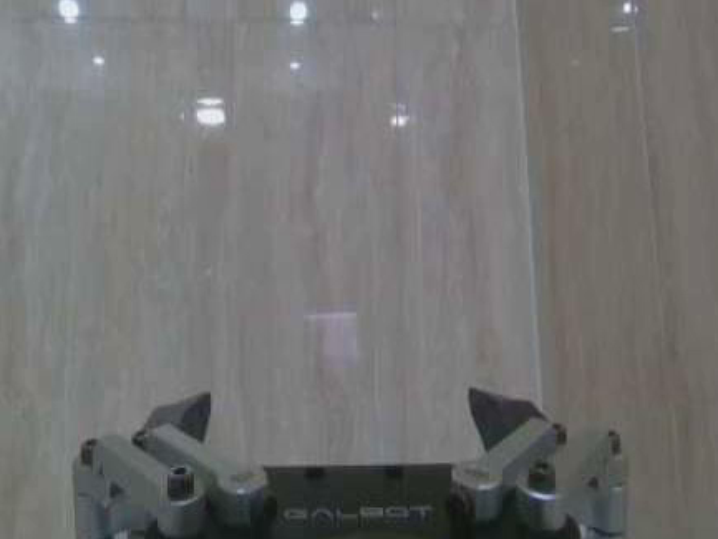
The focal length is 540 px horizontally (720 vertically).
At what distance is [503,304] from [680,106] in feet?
1.01

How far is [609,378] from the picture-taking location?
0.61m

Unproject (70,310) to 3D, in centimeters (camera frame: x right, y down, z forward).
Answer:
(-37.6, 4.1, 67.2)

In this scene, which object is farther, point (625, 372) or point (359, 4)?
point (359, 4)

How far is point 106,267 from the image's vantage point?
0.68 metres

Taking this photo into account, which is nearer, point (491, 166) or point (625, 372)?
point (625, 372)

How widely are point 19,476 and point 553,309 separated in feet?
2.31

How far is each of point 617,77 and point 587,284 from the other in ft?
0.59

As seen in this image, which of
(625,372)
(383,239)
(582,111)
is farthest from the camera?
(383,239)

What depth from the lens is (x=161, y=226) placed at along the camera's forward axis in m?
0.70

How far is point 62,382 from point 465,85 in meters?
0.62

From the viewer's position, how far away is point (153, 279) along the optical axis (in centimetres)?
69.0

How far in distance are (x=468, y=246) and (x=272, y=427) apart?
1.051 ft

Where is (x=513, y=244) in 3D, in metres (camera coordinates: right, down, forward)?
(0.211, -0.026, 0.758)

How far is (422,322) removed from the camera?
0.73 metres

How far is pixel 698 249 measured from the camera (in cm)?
47.4

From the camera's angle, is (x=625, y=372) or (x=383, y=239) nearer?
(x=625, y=372)

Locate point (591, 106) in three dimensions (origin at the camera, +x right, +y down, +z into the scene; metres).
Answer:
(0.265, -0.140, 0.628)

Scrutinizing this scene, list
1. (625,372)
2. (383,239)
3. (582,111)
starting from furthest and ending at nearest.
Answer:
(383,239), (582,111), (625,372)

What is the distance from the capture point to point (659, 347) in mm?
530

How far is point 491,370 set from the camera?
73.2 centimetres

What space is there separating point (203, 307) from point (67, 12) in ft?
1.21

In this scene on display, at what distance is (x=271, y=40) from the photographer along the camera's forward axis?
74.4cm
